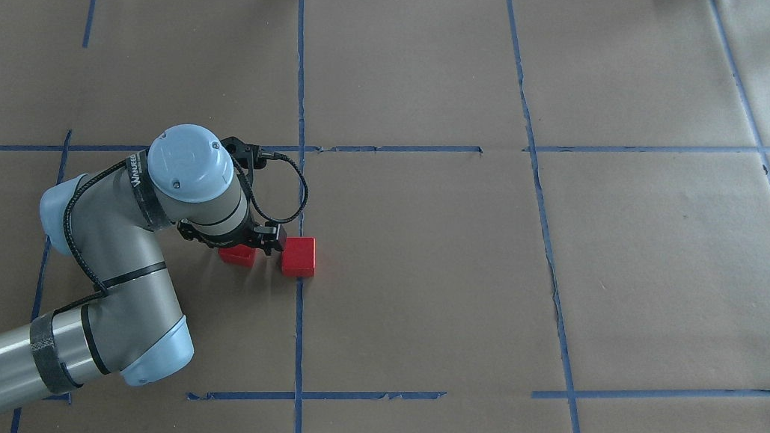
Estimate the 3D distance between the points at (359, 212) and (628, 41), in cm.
62.0
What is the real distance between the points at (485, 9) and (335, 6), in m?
0.29
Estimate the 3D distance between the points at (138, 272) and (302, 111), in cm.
49.7
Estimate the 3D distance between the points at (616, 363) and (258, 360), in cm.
53.1
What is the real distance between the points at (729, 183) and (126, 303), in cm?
97.4
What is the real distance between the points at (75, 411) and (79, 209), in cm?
38.5
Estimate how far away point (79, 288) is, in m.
0.81
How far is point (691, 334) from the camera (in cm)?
79.2
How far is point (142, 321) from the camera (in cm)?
51.5
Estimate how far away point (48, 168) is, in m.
0.88
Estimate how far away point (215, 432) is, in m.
0.74
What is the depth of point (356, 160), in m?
0.89
